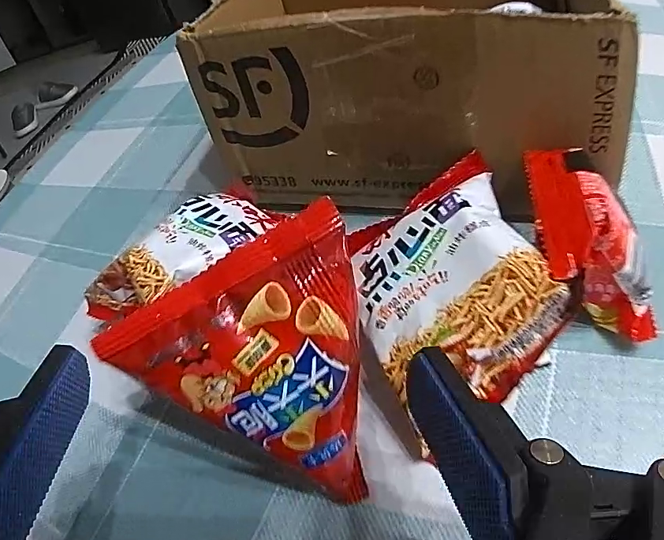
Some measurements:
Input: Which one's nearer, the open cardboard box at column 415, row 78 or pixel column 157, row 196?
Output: The open cardboard box at column 415, row 78
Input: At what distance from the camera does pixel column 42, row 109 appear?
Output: Roughly 1947 millimeters
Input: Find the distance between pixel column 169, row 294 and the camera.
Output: Roughly 154 millimeters
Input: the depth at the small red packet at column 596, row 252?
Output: Roughly 166 millimeters
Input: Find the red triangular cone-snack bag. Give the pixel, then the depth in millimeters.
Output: column 273, row 354, 154 millimeters
